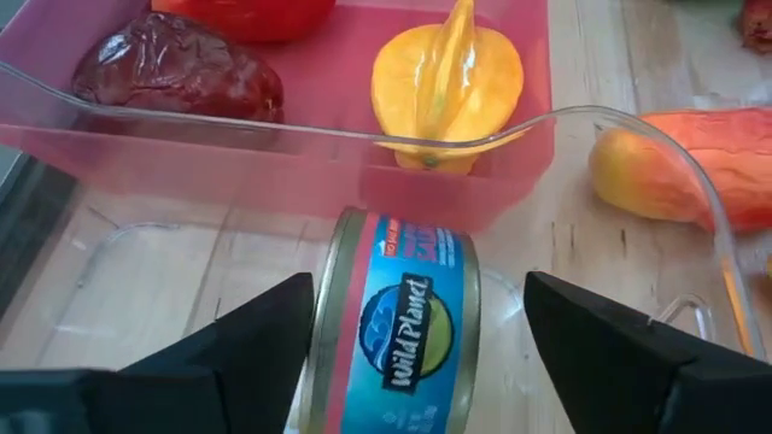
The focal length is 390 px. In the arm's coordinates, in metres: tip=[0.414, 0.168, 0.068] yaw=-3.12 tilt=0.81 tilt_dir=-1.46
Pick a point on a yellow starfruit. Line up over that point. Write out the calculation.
Yellow starfruit: at (446, 78)
Spot straight below the gripper: (424, 289)
Offset right in the image ≈ 0.014 m
Offset up in the image ≈ 0.096 m
Image right, in the arm's axes = (cos(yaw), sin(yaw)) = (cos(-3.12), sin(-3.12)) = (-1.000, -0.022)
Image up, in the arm's axes = (-sin(yaw), cos(yaw)) = (0.022, -1.000)
Move = offset right * image right + offset up * image up = 0.014 * (-1.000, -0.022) + 0.096 * (0.022, -1.000) = (-0.012, -0.096) m
Goal = tip + move = (0.414, 0.168) + (-0.012, -0.096) = (0.402, 0.072) m
Length of the move = sqrt((-0.012)^2 + (-0.096)^2) = 0.097 m
Lined up before moving (within 0.02 m)? 0.097 >= 0.02, so no
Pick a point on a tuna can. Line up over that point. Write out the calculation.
Tuna can: at (404, 320)
Spot straight below the gripper: (424, 289)
Offset right in the image ≈ -0.005 m
Offset up in the image ≈ -0.011 m
Image right, in the arm's axes = (cos(yaw), sin(yaw)) = (cos(-3.12), sin(-3.12)) = (-1.000, -0.022)
Image up, in the arm's axes = (-sin(yaw), cos(yaw)) = (0.022, -1.000)
Move = offset right * image right + offset up * image up = -0.005 * (-1.000, -0.022) + (-0.011) * (0.022, -1.000) = (0.005, 0.011) m
Goal = tip + move = (0.414, 0.168) + (0.005, 0.011) = (0.419, 0.179) m
Length of the move = sqrt(0.005^2 + 0.011^2) = 0.012 m
Lined up before moving (within 0.02 m)? 0.012 < 0.02, so yes
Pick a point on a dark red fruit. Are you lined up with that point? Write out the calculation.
Dark red fruit: at (175, 78)
Spot straight below the gripper: (424, 289)
Offset right in the image ≈ -0.099 m
Offset up in the image ≈ 0.094 m
Image right, in the arm's axes = (cos(yaw), sin(yaw)) = (cos(-3.12), sin(-3.12)) = (-1.000, -0.022)
Image up, in the arm's axes = (-sin(yaw), cos(yaw)) = (0.022, -1.000)
Move = offset right * image right + offset up * image up = -0.099 * (-1.000, -0.022) + 0.094 * (0.022, -1.000) = (0.101, -0.092) m
Goal = tip + move = (0.414, 0.168) + (0.101, -0.092) = (0.515, 0.076) m
Length of the move = sqrt(0.101^2 + (-0.092)^2) = 0.137 m
Lined up (within 0.02 m)? 0.137 >= 0.02, so no
